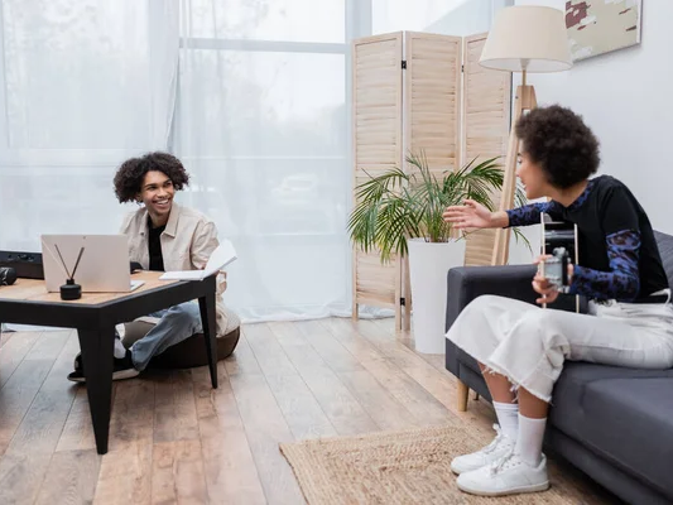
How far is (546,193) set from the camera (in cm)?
210

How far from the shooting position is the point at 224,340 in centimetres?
338

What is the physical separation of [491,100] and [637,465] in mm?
2642

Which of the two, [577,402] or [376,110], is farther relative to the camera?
[376,110]

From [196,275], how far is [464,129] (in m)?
2.03

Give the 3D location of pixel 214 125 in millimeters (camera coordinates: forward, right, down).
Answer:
(4130, -726, -753)

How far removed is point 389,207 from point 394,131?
614mm

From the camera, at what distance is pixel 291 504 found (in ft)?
6.38

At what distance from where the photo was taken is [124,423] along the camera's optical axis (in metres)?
2.59

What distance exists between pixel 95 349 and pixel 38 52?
7.63ft

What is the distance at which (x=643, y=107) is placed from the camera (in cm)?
298

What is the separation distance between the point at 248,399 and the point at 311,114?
2061mm

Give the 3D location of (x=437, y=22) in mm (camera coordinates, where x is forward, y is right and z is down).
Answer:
(4348, 633, -1445)

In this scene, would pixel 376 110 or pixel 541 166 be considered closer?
pixel 541 166

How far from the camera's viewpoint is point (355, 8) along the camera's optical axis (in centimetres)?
428

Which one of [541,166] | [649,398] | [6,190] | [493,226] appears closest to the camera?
[649,398]

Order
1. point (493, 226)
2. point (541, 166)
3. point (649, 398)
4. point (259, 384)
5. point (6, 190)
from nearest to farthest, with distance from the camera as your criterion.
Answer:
point (649, 398)
point (541, 166)
point (493, 226)
point (259, 384)
point (6, 190)

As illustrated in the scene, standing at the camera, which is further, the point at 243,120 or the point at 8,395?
the point at 243,120

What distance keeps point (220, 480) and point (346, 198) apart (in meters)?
2.57

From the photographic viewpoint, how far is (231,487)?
6.72 feet

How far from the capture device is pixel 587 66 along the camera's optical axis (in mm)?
3376

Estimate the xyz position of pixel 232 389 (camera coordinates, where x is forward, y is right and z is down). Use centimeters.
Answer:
(298, -44, 59)

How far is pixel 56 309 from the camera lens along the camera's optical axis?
7.47 feet
